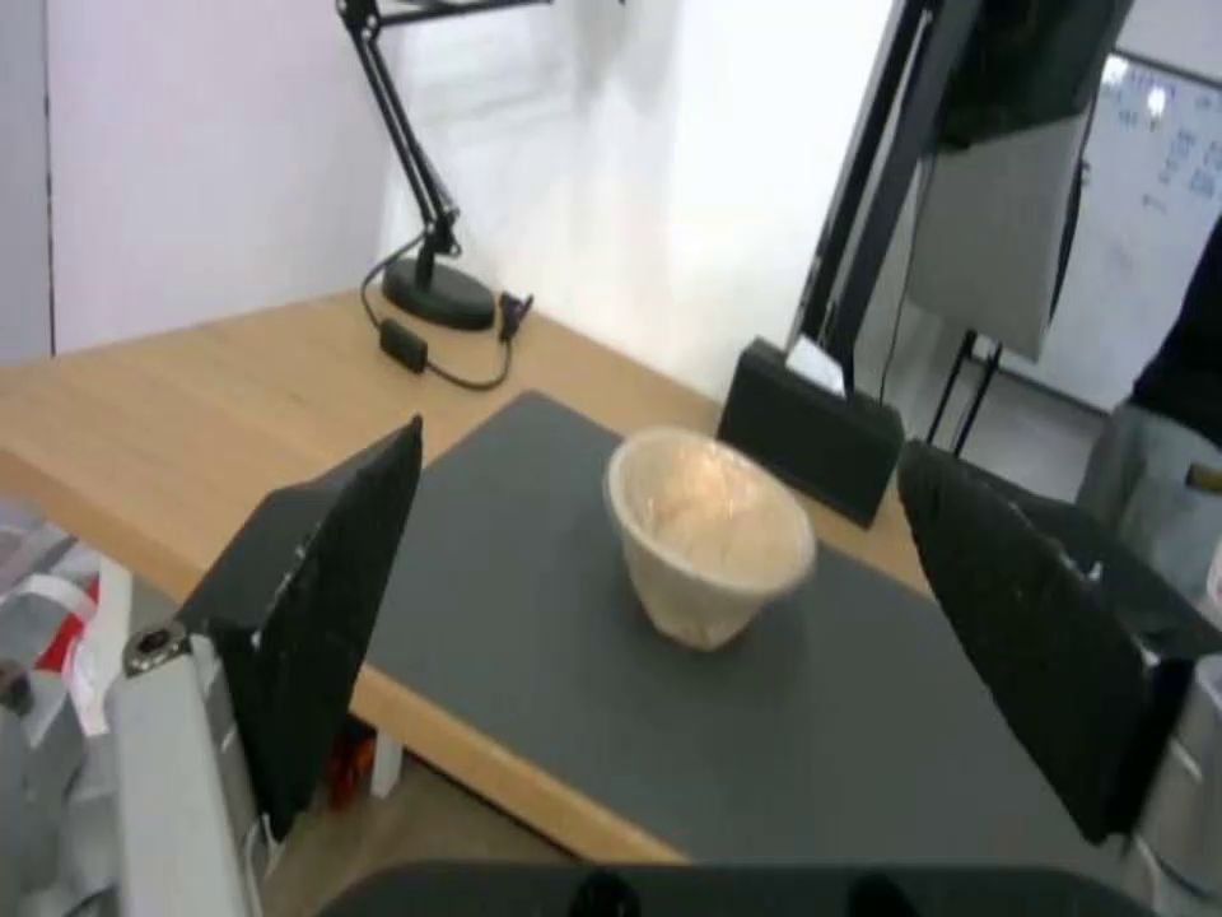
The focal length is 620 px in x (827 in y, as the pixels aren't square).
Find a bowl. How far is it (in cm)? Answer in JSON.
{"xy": [708, 534], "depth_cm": 50.8}
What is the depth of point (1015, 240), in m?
1.69
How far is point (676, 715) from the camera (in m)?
0.39
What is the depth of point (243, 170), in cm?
91.0
